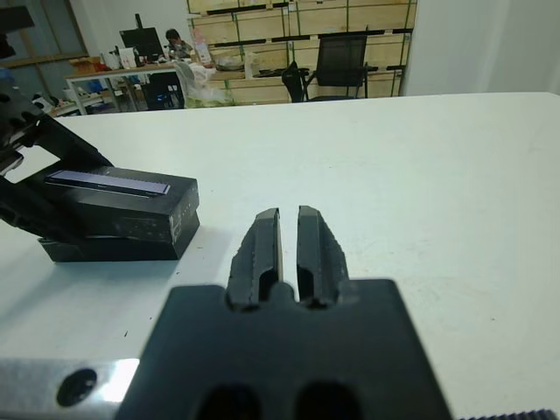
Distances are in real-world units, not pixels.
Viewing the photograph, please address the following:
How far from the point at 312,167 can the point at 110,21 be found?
470.9cm

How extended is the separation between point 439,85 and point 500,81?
40.0 cm

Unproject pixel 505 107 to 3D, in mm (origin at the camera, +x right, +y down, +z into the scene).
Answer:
(428, -232, 505)

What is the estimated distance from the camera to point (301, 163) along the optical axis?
0.340 m

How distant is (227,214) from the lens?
0.251 m

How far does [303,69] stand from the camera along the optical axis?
2.141 metres

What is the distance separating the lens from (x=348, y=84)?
2.091m

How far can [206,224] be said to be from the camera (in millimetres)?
240

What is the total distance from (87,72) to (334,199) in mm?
4214

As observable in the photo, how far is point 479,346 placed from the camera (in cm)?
13.4

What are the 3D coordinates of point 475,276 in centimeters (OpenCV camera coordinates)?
(12.4, 3.5, 17.1)

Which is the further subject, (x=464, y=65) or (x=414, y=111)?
(x=464, y=65)

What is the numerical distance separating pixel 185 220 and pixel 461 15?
2482mm

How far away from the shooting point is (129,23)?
3.346 metres

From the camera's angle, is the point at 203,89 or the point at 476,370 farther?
the point at 203,89

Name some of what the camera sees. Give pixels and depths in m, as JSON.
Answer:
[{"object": "person", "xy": [176, 39], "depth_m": 3.088}, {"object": "black box", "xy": [106, 249], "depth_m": 0.200}]

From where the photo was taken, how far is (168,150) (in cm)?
41.8

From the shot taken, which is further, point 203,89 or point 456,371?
point 203,89
